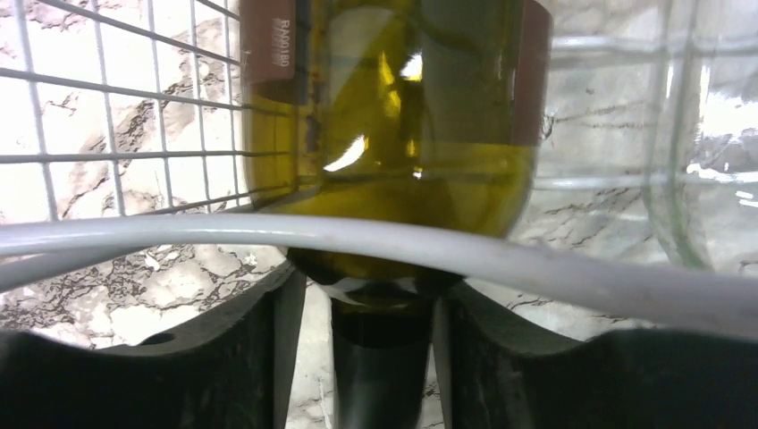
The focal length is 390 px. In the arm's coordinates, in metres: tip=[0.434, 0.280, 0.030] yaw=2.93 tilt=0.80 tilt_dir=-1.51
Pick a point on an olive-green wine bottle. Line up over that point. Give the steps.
Olive-green wine bottle: pixel (393, 134)
Where the gripper would land: (367, 266)
Offset right in the picture ≈ 0.026 m
Offset up in the picture ≈ 0.042 m
Picture right, in the arm's axes = (cos(yaw), sin(yaw)) = (cos(2.93), sin(2.93)) = (-0.978, 0.210)
Picture up, in the arm's axes = (-sin(yaw), cos(yaw)) = (-0.210, -0.978)
Move = offset right × picture right + offset up × picture up = 0.026 × (-0.978, 0.210) + 0.042 × (-0.210, -0.978) = (-0.034, -0.036) m
Goal = tip + move = (0.434, 0.280) + (-0.034, -0.036) = (0.400, 0.244) m
Length of the move = √((-0.034)² + (-0.036)²) = 0.050 m
Lined up to begin with (within 0.02 m)? 0.050 ≥ 0.02, so no
